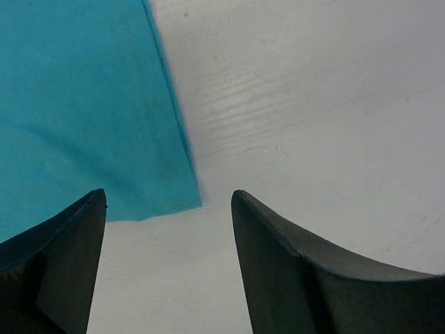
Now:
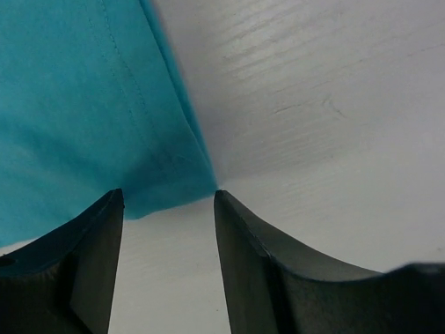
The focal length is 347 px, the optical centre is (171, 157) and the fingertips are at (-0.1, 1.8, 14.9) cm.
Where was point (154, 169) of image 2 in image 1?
[156, 184]
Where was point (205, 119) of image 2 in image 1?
[196, 151]
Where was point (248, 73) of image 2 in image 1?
[227, 122]
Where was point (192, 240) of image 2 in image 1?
[175, 245]
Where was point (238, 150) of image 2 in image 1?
[217, 175]
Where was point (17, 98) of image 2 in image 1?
[69, 123]
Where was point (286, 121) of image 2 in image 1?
[251, 157]
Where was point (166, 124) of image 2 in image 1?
[169, 152]
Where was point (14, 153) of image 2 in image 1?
[58, 162]
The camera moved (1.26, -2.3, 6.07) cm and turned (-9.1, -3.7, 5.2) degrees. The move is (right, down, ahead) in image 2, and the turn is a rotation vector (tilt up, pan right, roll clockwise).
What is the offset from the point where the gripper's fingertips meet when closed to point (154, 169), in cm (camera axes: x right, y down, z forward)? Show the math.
In image 1: (156, 184)
Lens distortion: small
Corrected for the turn = (156, 184) rotated by (9.1, 3.7, -5.2) degrees = (178, 129)
Disparity in y = 129 - 169 = -40 px
Pixels from centre = 129 - 157 = -28 px
Depth = (focal length * move down - pixels from centre * move ahead) / disparity = (347 * (-2.3) - (-28) * 6.07) / (-40) = (-798.1 - (-169.96)) / (-40) = -628.14 / (-40) = 15.7 cm
Right of the camera = (x - centre x) * depth / focal length = (154 - 171) * 15.7 / 347 = -0.8 cm
Down from the camera = (y - centre y) * depth / focal length = (169 - 157) * 15.7 / 347 = 0.5 cm
From the fingertips = (right, down, depth) - fingertips = (-0.8, 0.5, 15.7) - (-0.1, 1.8, 14.9) = (-0.7, -1.3, 0.8) cm
Is that point where the fingertips would close? maybe
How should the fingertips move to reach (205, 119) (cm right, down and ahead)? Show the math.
In image 1: (196, 151)
Lens distortion: small
Corrected for the turn = (196, 151) rotated by (9.1, 3.7, -5.2) degrees = (216, 92)
Disparity in y = 92 - 119 = -27 px
Pixels from centre = 92 - 157 = -65 px
Depth = (focal length * move down - pixels from centre * move ahead) / disparity = (347 * (-2.3) - (-65) * 6.07) / (-27) = (-798.1 - (-394.55)) / (-27) = -403.55 / (-27) = 14.9 cm
Right of the camera = (x - centre x) * depth / focal length = (205 - 171) * 14.9 / 347 = 1.5 cm
Down from the camera = (y - centre y) * depth / focal length = (119 - 157) * 14.9 / 347 = -1.6 cm
From the fingertips = (right, down, depth) - fingertips = (1.5, -1.6, 14.9) - (-0.1, 1.8, 14.9) = (1.6, -3.4, 0.0) cm
Is that point where the fingertips would close? no
